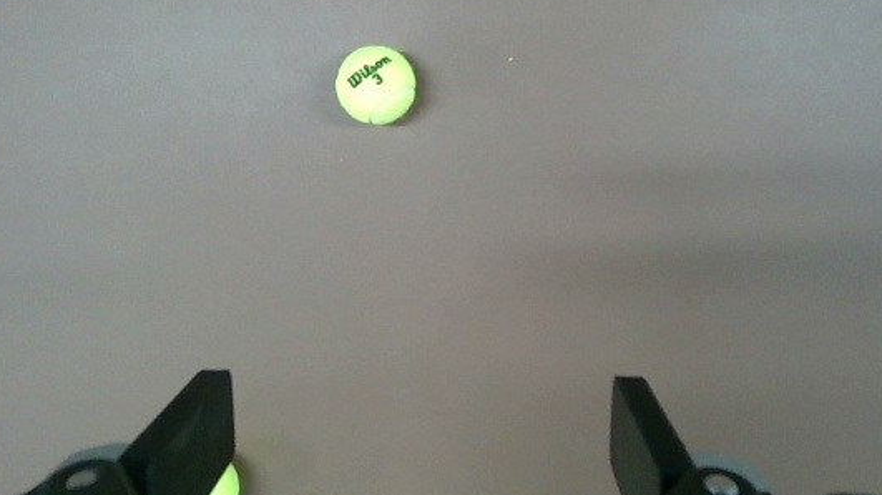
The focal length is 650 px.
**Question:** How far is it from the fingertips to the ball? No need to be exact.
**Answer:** 0.40 meters

